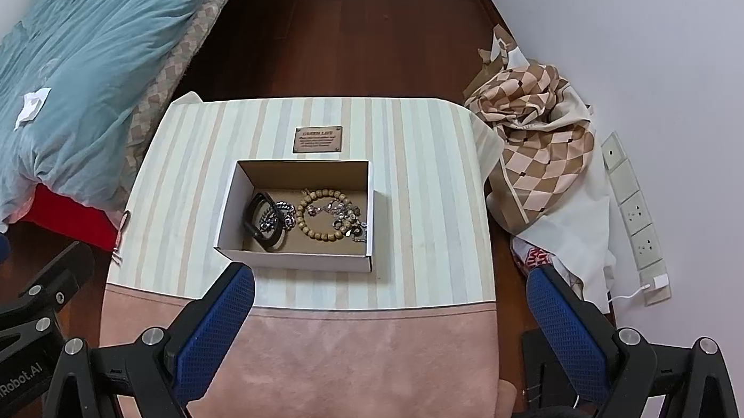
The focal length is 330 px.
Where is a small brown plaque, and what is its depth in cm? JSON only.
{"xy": [318, 139], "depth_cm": 49.9}
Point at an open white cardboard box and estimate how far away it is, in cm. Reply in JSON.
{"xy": [293, 260], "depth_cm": 35.2}
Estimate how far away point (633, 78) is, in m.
0.61
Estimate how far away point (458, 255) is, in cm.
41.0
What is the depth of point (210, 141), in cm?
49.4
